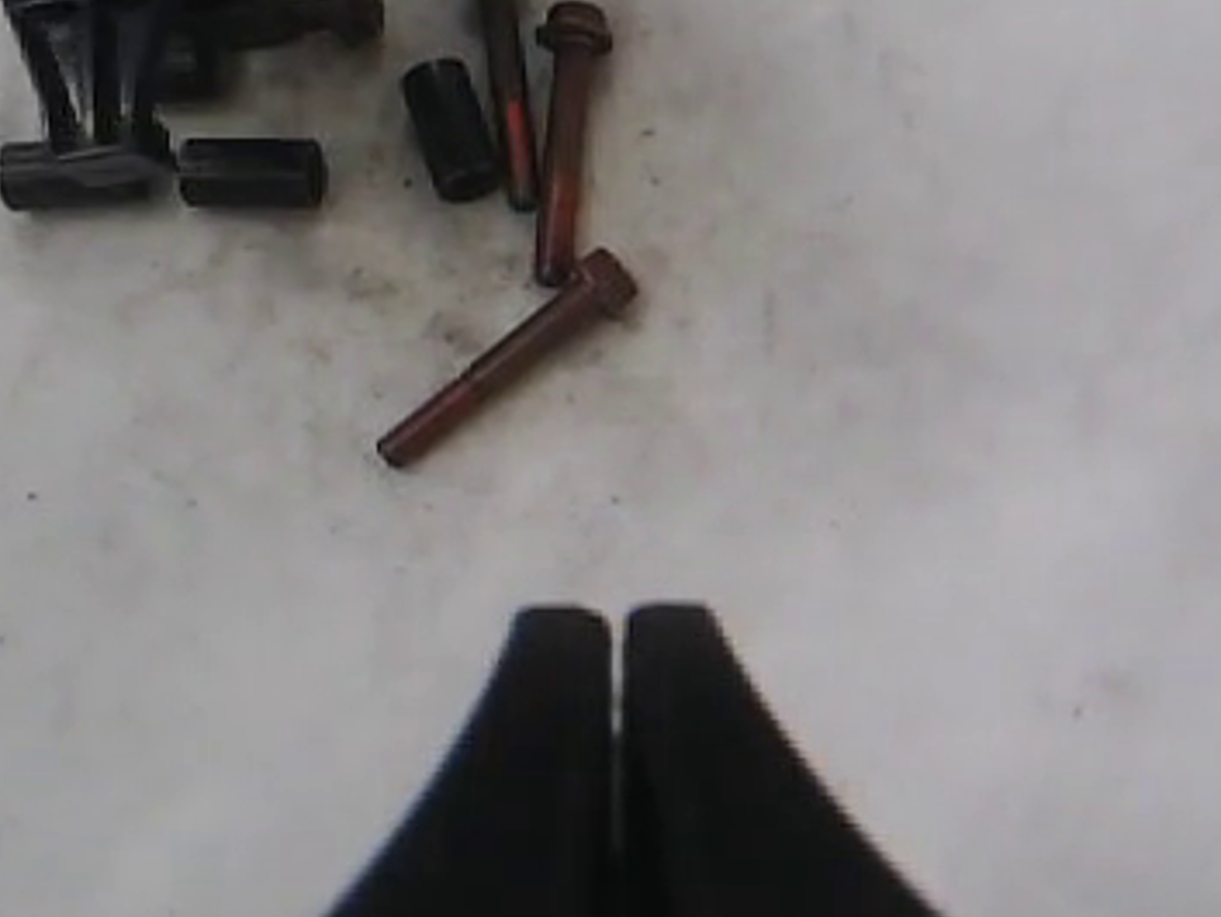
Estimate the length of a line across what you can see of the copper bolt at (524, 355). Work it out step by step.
Real span ~ 7.3 cm
Edges: (398, 468), (623, 268)
Span in pixels = sqrt((623 - 398)**2 + (468 - 268)**2) = 301 px
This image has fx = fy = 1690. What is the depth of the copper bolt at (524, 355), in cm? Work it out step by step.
Distance from the camera = focal length * real span / span in pixels = 1690 * 7.3 / 301 = 41.0 cm
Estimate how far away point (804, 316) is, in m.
0.42
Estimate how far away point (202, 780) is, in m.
0.39
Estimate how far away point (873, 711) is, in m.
0.38
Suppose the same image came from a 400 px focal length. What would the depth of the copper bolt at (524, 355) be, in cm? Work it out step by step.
Distance from the camera = focal length * real span / span in pixels = 400 * 7.3 / 301 = 9.7 cm
